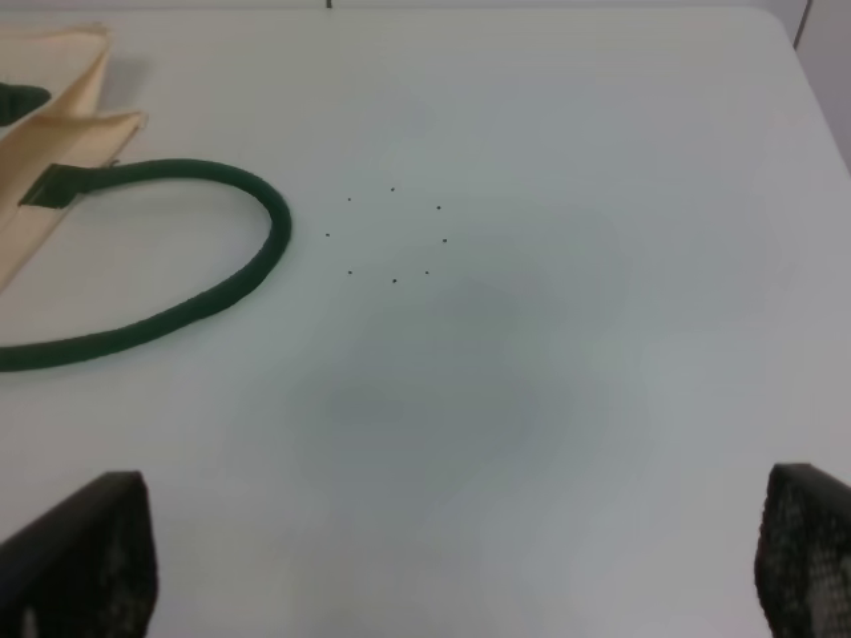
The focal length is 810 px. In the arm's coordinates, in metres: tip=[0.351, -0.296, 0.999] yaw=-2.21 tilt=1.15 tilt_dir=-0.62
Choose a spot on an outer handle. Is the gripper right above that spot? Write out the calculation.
Outer handle: pixel (212, 301)
Going straight down, the gripper lands: below the image
Error right in the image ≈ -0.126 m
Error up in the image ≈ 0.275 m
Image right, in the arm's axes = (cos(yaw), sin(yaw)) = (cos(-2.21), sin(-2.21)) = (-0.597, -0.803)
Image up, in the arm's axes = (-sin(yaw), cos(yaw)) = (0.803, -0.597)
Move = error right × image right + error up × image up = -0.126 × (-0.597, -0.803) + 0.275 × (0.803, -0.597) = (0.296, -0.063) m
Goal = tip + move = (0.351, -0.296) + (0.296, -0.063) = (0.647, -0.359) m
Distance to move = √(0.296² + (-0.063)²) = 0.303 m
Lined up (within 0.02 m)? 0.303 ≥ 0.02, so no
